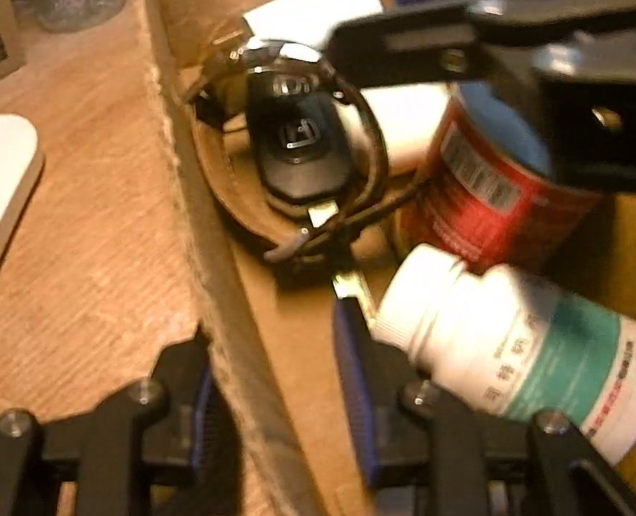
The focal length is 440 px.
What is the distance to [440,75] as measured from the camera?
0.274 ft

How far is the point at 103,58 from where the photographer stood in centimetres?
20.2

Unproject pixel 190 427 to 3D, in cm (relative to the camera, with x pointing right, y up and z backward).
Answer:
(-2.3, -3.2, -7.5)

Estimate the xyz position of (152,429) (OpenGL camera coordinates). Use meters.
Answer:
(-0.030, -0.033, -0.073)

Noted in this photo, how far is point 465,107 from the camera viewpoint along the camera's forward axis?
9.9 cm

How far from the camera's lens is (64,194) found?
15.1 cm

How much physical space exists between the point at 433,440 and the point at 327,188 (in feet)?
0.29

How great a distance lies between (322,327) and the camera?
13.7 cm

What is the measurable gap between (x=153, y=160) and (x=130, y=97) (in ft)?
0.15

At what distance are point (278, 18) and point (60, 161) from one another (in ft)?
0.36

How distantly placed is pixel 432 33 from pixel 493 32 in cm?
2.2

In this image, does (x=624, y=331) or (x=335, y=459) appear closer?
(x=624, y=331)

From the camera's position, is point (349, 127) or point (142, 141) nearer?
point (349, 127)

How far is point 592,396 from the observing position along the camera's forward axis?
0.09 meters

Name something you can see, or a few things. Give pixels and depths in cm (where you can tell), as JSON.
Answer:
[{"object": "white pill bottle", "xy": [517, 354], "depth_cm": 9.4}, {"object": "black car key", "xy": [299, 151], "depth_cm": 14.4}, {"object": "brown strap", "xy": [382, 150], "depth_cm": 13.0}, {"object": "red can", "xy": [488, 183], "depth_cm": 10.0}, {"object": "cardboard box", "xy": [203, 197]}]

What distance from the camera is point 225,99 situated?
136mm

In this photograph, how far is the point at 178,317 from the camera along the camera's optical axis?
13.3cm

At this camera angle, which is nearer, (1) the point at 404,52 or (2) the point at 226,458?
(1) the point at 404,52
